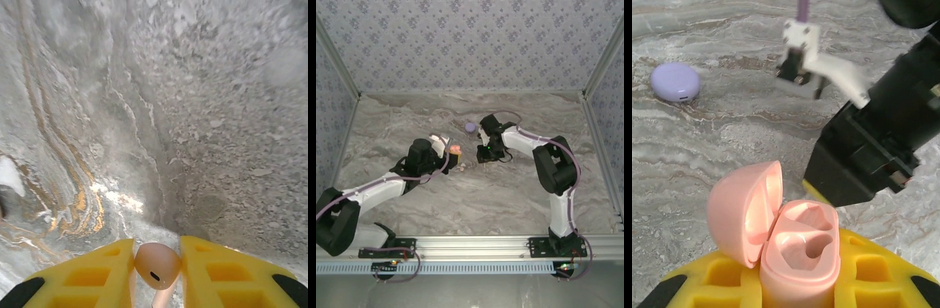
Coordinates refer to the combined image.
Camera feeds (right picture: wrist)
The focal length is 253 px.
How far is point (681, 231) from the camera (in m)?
0.21
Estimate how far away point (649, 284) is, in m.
0.18
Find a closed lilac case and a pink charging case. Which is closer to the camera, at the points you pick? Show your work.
Closed lilac case: at (675, 82), depth ≈ 26.6 cm
Pink charging case: at (799, 253), depth ≈ 7.1 cm
Depths: 7.1 < 26.6
Answer: pink charging case
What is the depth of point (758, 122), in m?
0.29
